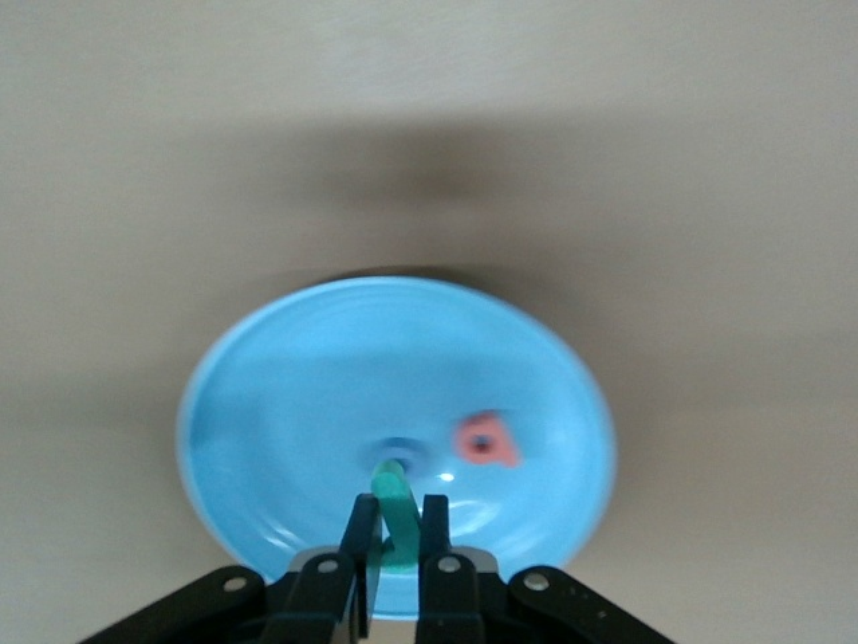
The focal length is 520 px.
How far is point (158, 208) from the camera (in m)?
0.212
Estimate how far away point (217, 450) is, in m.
0.243
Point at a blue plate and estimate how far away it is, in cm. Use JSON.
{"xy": [346, 376], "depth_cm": 23.9}
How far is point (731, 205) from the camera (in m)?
0.212
